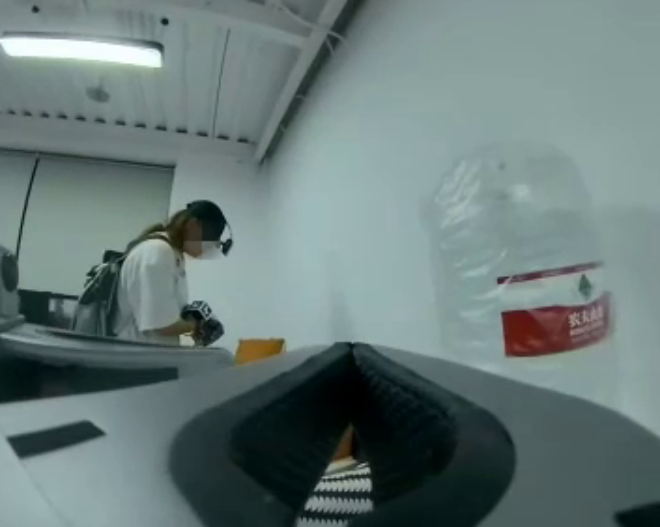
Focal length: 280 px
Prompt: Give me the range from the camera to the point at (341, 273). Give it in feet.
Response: Depth: 4.6 ft.

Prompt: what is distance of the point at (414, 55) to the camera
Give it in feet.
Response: About 2.8 ft from the camera.

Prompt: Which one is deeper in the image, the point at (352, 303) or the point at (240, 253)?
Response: The point at (240, 253) is further away.

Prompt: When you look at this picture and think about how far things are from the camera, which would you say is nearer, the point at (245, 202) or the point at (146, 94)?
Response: The point at (146, 94) is nearer.

